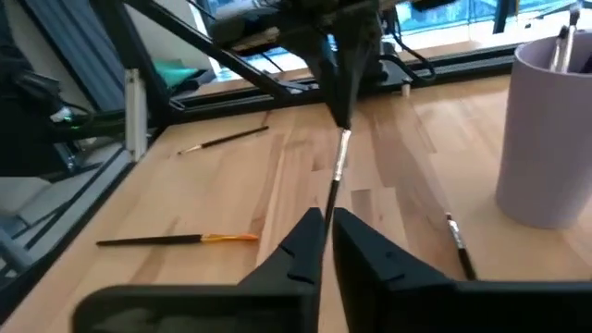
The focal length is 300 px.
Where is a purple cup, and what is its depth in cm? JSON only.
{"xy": [543, 192], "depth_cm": 22.1}
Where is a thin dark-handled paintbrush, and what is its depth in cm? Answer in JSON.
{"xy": [202, 146], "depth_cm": 44.9}
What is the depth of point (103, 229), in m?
0.343
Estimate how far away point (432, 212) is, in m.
0.271
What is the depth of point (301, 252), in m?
0.070
